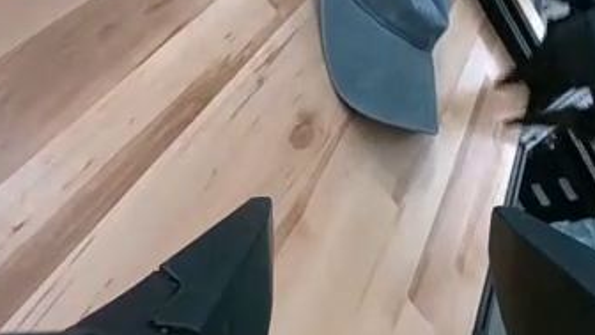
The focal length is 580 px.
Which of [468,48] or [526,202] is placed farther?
[526,202]

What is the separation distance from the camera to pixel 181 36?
36.6 centimetres

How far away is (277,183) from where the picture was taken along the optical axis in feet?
1.29

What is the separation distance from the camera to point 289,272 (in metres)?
0.38

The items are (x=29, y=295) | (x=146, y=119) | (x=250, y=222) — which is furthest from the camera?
(x=146, y=119)

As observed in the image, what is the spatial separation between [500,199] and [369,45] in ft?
0.90

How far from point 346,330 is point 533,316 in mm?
334

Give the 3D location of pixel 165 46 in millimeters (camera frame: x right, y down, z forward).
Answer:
(-80, -74, 355)

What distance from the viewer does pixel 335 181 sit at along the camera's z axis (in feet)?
1.44

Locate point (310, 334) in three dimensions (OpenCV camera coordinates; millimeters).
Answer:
(10, 109, 384)

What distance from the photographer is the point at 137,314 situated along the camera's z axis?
0.07m

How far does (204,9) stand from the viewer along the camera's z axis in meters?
0.38

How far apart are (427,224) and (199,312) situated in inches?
18.50

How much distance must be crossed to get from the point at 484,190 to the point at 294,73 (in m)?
0.29

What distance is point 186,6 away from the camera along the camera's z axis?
1.231 feet

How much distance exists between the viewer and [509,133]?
0.70m

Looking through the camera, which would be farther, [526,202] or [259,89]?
[526,202]

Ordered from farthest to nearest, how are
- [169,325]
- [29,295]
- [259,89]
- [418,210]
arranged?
1. [418,210]
2. [259,89]
3. [29,295]
4. [169,325]

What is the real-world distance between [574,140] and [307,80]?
569 mm

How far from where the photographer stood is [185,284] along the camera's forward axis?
0.07m

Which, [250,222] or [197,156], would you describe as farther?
[197,156]

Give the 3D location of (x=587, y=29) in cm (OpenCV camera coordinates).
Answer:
(19.9, -9.5, 37.2)

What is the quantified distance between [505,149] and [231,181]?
0.43m
